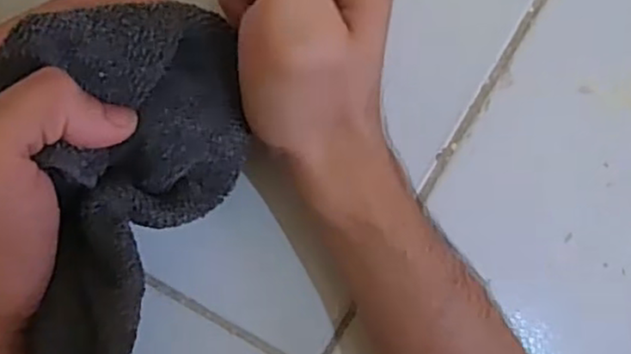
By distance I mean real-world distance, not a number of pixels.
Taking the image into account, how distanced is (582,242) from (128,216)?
210mm

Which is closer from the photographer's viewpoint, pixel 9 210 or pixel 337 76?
pixel 9 210

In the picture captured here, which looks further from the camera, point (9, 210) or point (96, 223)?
point (96, 223)

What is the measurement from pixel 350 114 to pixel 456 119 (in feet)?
0.300

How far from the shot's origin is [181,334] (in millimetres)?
304

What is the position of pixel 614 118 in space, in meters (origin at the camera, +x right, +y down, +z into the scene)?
(0.136, -0.027, 0.319)

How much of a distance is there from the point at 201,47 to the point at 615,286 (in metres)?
0.223

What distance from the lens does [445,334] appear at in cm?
25.2

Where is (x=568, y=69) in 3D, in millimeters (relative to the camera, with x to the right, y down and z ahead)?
(114, -49, 315)

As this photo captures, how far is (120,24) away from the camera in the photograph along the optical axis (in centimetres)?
21.5

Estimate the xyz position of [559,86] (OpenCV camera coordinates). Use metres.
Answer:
(0.111, -0.041, 0.317)

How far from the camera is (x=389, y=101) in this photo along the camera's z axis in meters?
0.308

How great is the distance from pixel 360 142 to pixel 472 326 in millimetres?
83

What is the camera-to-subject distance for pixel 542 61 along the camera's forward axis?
315 millimetres

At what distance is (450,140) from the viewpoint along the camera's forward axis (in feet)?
1.014

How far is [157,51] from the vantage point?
0.220 meters

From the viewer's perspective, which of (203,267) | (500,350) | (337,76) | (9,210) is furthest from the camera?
(203,267)

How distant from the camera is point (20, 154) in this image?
193 mm

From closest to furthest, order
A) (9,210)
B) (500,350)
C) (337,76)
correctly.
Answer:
1. (9,210)
2. (337,76)
3. (500,350)

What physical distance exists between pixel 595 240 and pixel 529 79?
0.264ft

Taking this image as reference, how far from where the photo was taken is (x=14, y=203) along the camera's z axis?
0.626 ft

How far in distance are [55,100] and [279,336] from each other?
150mm

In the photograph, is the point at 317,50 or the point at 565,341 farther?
the point at 565,341
